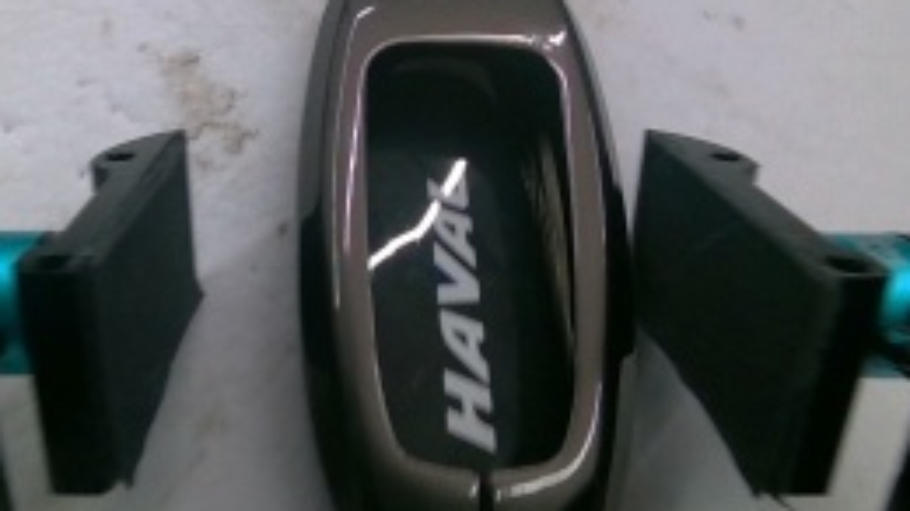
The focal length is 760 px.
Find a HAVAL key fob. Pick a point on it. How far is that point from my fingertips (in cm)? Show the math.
Where the fingertips would meet: at (411, 229), depth ~ 11.4 cm
HAVAL key fob: at (463, 204), depth ~ 8.8 cm
Forward = object depth - fingertip depth = 8.8 - 11.4 = -2.6 cm
Right of the fingertips ~ 0.4 cm
Down from the fingertips ~ -0.4 cm
Straight-line distance = sqrt(forward**2 + right**2 + down**2) = sqrt((-2.6)**2 + 0.4**2 + (-0.4)**2) = 2.7 cm
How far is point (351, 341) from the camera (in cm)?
7.9
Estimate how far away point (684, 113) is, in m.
0.12
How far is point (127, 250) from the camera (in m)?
0.07
